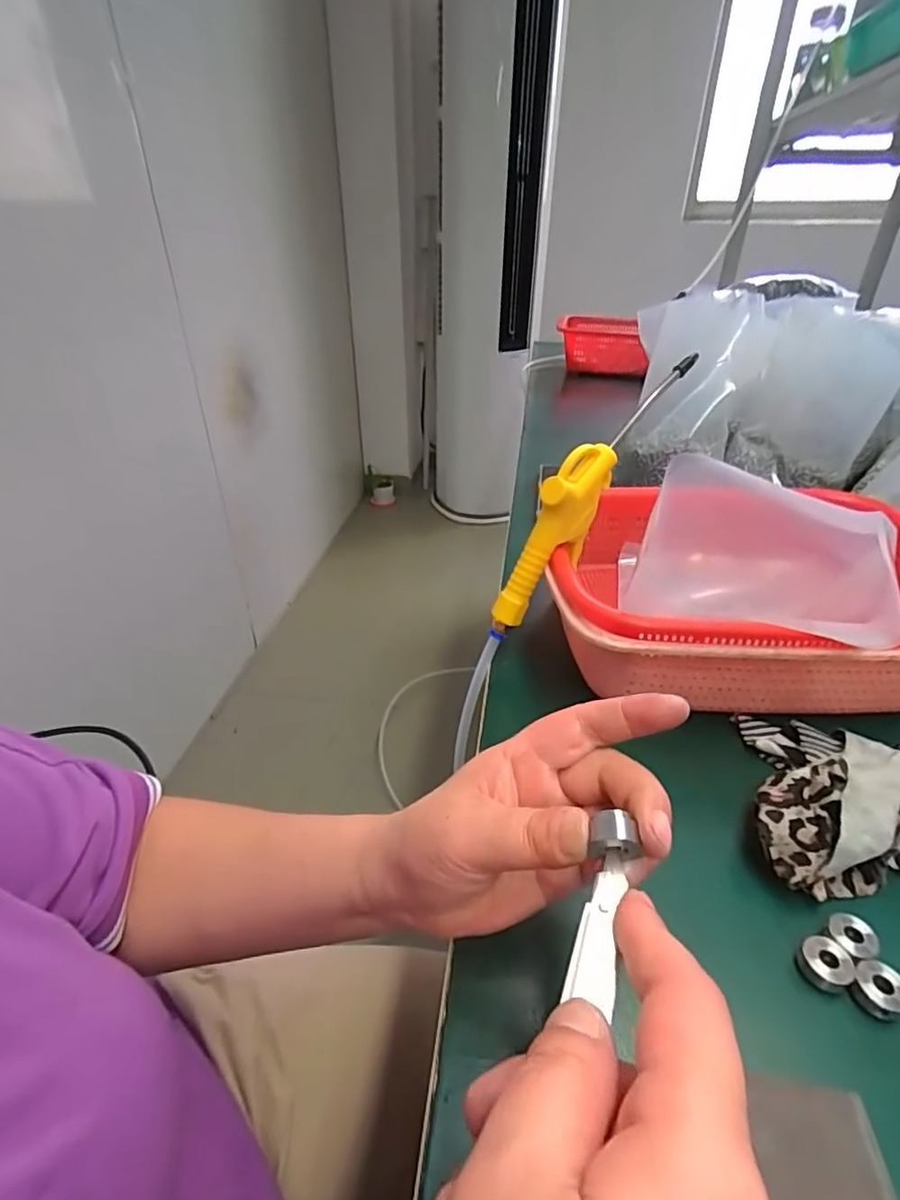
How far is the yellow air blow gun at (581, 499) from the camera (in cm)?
39.0
